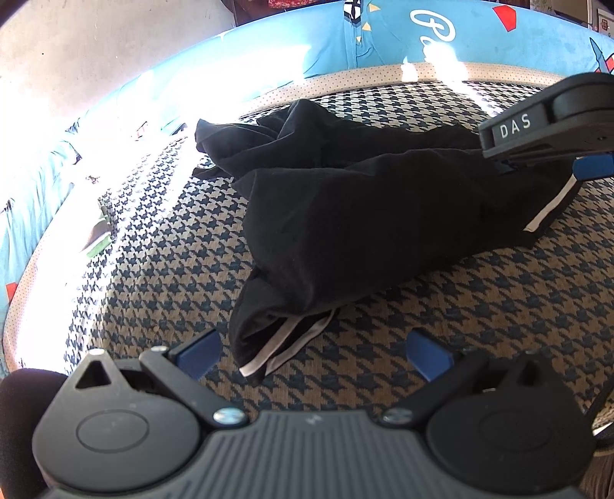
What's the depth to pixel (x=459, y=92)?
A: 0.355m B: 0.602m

A

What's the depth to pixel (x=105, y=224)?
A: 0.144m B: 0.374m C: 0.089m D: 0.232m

B

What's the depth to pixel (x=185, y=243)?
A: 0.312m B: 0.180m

A

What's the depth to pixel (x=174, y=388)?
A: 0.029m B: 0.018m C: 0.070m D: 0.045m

C

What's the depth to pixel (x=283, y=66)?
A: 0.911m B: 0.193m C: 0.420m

C

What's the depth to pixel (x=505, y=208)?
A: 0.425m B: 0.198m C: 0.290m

B

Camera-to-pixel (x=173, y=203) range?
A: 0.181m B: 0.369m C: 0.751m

B

